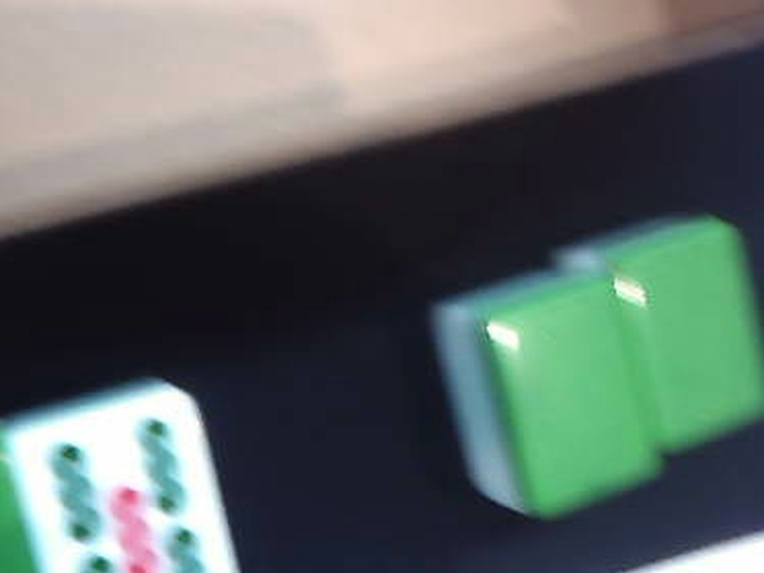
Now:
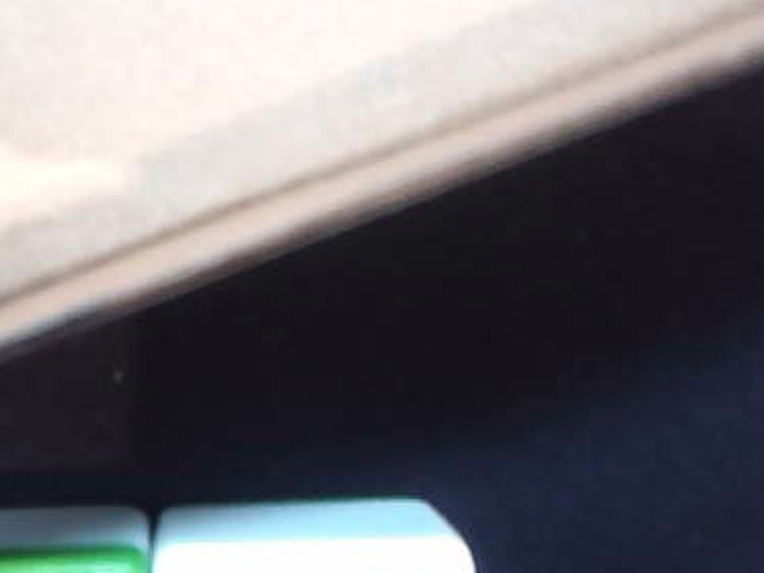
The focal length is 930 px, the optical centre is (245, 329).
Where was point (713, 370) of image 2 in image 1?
[343, 318]
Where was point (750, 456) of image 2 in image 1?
[360, 369]
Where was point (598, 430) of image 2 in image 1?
[279, 347]
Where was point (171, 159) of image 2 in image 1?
[41, 158]
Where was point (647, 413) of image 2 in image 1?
[307, 339]
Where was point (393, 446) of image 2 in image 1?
[162, 347]
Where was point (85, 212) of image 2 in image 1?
out of view
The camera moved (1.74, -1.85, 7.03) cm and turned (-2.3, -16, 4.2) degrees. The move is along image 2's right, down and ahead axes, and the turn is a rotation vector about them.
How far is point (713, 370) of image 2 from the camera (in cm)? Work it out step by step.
Match in image 1: (343, 318)
Lens distortion: small
Without the rotation = (343, 318) rotated by (2.3, 16, -4.2) degrees = (619, 261)
Parallax in y = 261 - 370 = -109 px
Pixels from centre = 261 - 329 = -68 px
Depth = (focal length * move down - pixels from centre * move ahead) / parallax = (930 * (-1.85) - (-68) * 7.03) / (-109) = (-1720.5 - (-478.04)) / (-109) = -1242.46 / (-109) = 11.4 cm
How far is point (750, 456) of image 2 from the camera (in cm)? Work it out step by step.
Match in image 1: (360, 369)
Lens distortion: small
Without the rotation = (360, 369) rotated by (2.3, 16, -4.2) degrees = (642, 314)
Parallax in y = 314 - 456 = -142 px
Pixels from centre = 314 - 329 = -15 px
Depth = (focal length * move down - pixels from centre * move ahead) / parallax = (930 * (-1.85) - (-15) * 7.03) / (-142) = (-1720.5 - (-105.45)) / (-142) = -1615.05 / (-142) = 11.4 cm
